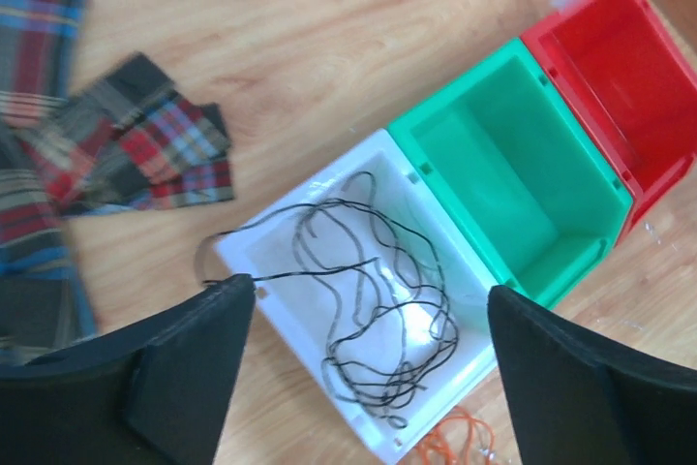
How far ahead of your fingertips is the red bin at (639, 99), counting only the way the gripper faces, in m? About 0.25 m
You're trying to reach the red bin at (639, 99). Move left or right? Right
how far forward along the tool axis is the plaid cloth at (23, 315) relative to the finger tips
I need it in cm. About 3 cm
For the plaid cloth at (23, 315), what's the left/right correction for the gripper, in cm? 20 cm left
